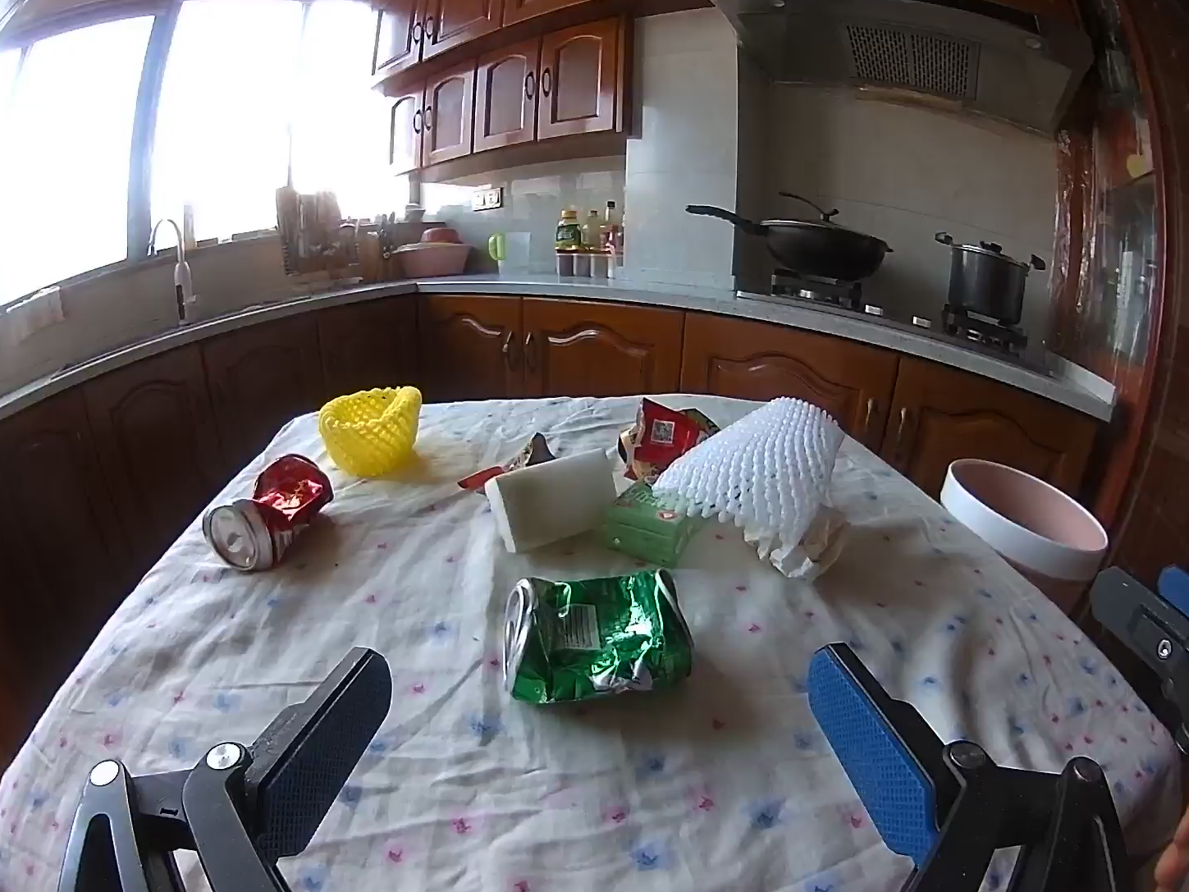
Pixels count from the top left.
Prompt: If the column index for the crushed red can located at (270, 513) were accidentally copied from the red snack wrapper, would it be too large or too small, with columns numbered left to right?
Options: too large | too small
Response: too large

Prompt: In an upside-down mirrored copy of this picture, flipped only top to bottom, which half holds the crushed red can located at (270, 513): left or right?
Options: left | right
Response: left

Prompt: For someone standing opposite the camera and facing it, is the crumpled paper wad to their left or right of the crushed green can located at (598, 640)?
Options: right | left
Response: left

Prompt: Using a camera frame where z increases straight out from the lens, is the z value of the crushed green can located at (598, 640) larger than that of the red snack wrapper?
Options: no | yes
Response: no

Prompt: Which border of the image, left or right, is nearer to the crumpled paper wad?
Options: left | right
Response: right

